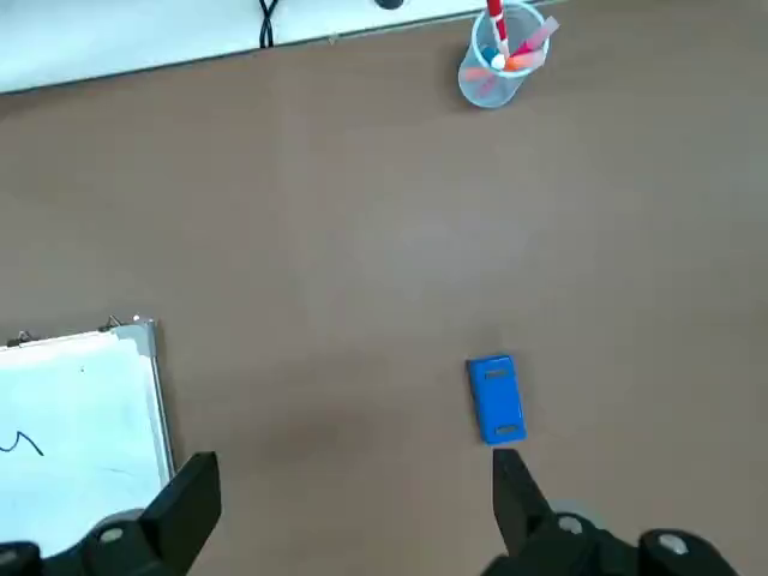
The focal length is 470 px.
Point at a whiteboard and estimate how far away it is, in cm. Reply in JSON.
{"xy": [84, 435], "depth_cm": 60.3}
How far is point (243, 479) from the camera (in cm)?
61.1
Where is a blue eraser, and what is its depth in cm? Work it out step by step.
Location: (492, 372)
Opposite edges: (475, 403), (518, 395)
Apparent size = √((518 - 475)² + (403 - 395)²) = 44 px
Real size ≈ 5.6 cm
Depth = focal length · real size / apparent size = 470 · 5.6 / 44 = 59.8 cm
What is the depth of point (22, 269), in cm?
60.8
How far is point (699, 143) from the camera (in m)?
0.62
